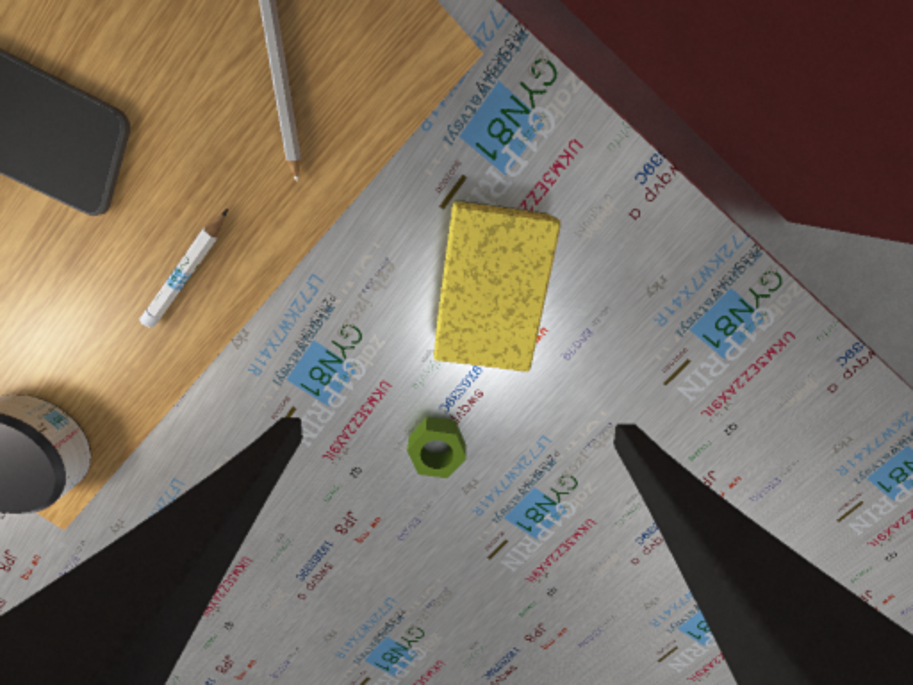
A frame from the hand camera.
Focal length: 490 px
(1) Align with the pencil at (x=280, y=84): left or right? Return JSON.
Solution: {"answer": "left"}
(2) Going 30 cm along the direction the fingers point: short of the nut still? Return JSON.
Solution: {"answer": false}
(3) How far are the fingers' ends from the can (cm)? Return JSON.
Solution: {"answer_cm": 34.8}
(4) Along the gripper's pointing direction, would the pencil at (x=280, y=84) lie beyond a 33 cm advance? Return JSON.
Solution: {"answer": false}
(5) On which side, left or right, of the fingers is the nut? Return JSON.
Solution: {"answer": "left"}
